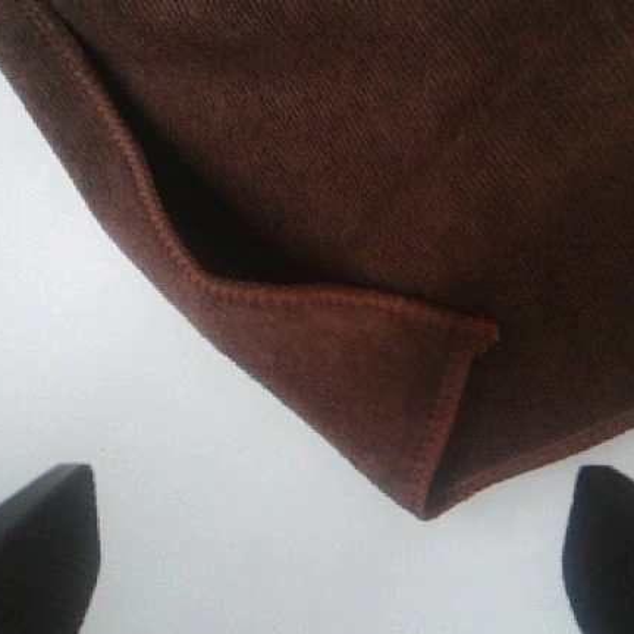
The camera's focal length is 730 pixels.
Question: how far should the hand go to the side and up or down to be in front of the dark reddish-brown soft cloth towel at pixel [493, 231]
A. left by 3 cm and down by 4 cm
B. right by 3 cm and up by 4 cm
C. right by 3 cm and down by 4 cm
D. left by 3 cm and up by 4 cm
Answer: B

